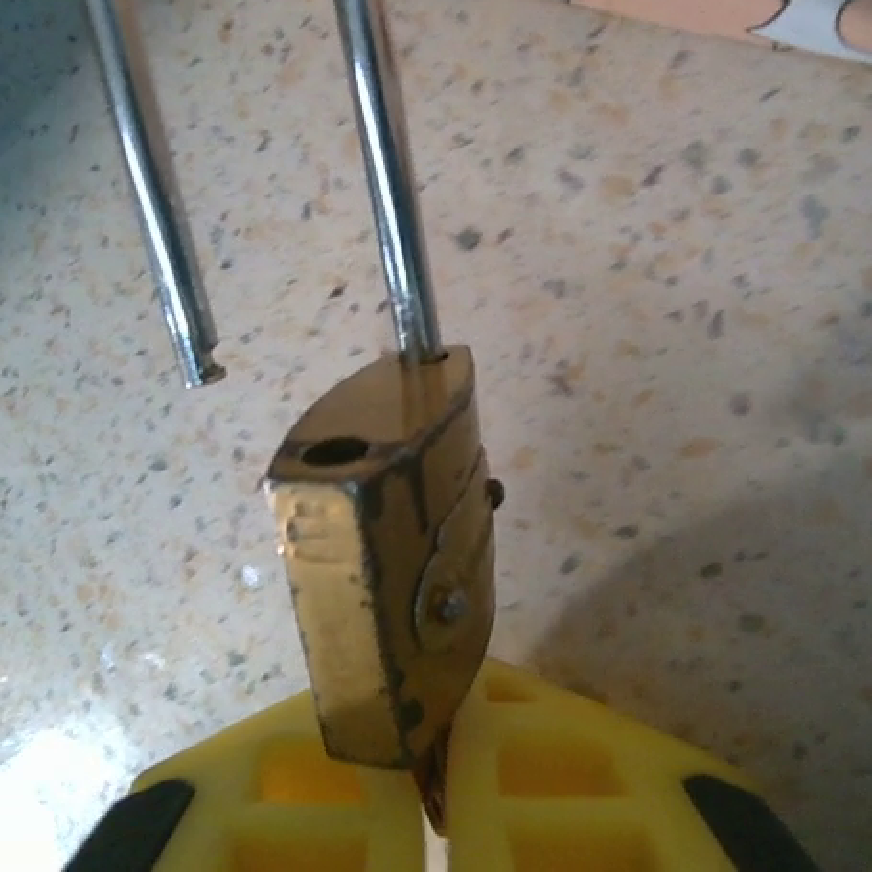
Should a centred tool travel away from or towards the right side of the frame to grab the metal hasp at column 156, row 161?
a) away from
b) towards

a

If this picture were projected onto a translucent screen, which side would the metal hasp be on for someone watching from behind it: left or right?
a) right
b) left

a

